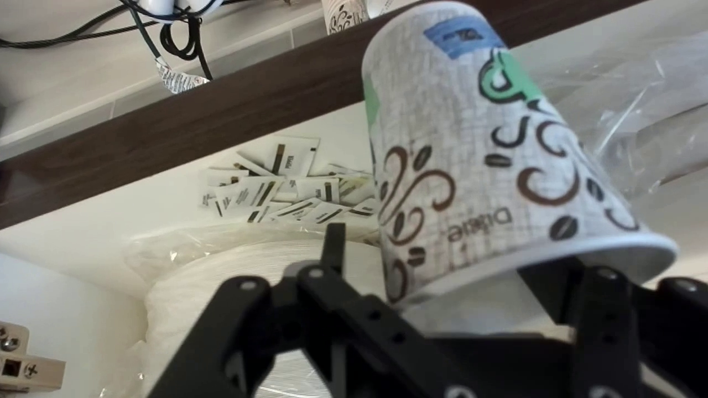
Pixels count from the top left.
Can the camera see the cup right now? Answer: yes
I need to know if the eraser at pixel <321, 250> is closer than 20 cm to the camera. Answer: There isn't an eraser in this view.
